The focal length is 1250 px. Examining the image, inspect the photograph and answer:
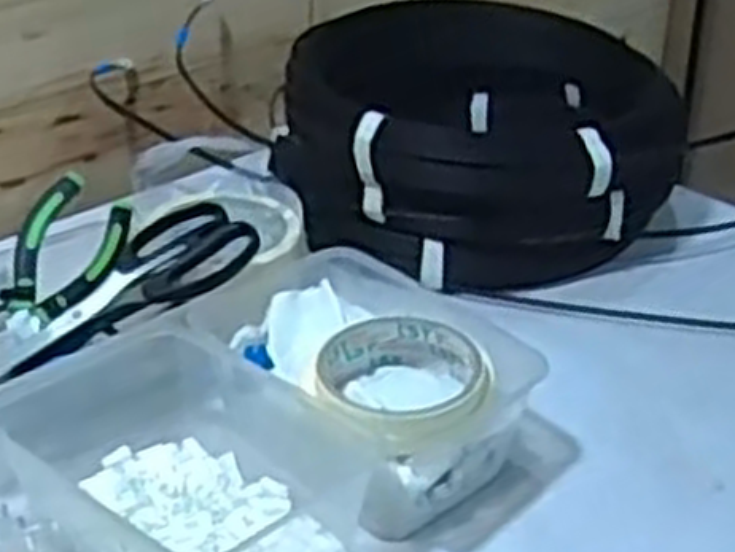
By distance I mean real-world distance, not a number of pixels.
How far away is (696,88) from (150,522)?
1174 millimetres

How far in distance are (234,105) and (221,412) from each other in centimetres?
51.5

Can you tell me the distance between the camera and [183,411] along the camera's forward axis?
27.30 inches

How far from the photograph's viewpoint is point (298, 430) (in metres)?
0.680

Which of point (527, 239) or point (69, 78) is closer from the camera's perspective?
point (527, 239)

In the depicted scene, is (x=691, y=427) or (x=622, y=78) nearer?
(x=691, y=427)

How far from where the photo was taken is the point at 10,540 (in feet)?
2.051

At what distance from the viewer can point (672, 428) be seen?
70.2cm

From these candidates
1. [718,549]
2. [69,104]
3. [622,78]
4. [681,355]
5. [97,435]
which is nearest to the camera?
[718,549]

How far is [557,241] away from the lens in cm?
81.1

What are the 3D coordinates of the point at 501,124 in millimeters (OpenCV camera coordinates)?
(114, -128, 1051)

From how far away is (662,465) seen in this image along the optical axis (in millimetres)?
677

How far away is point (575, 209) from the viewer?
2.612 ft

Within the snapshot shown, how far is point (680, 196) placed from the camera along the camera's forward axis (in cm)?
96.3

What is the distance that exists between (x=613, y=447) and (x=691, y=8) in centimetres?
101.3

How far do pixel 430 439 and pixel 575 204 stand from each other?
0.795 ft

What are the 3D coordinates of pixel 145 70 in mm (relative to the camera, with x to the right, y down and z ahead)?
(-190, -177, 1095)

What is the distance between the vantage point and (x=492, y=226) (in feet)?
2.654

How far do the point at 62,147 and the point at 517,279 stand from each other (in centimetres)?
43.1

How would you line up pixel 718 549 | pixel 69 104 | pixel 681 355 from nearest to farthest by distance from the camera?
pixel 718 549
pixel 681 355
pixel 69 104

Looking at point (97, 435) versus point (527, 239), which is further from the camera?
point (527, 239)

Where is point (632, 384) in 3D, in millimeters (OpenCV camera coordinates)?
(158, 65, 734)

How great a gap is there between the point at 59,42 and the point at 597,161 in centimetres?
45.4
